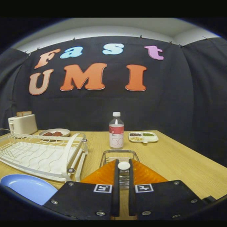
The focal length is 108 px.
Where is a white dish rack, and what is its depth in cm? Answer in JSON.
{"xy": [38, 153], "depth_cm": 30.9}
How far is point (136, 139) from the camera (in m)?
0.547
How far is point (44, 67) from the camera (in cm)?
60.4
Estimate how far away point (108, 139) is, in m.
0.563
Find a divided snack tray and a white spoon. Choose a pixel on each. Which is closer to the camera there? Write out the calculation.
Divided snack tray: pixel (143, 136), depth ≈ 58.9 cm
White spoon: pixel (123, 166), depth ≈ 11.6 cm
Depths: 11.6 < 58.9
Closer to the camera: white spoon
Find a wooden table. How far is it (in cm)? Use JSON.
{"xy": [184, 165], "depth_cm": 29.4}
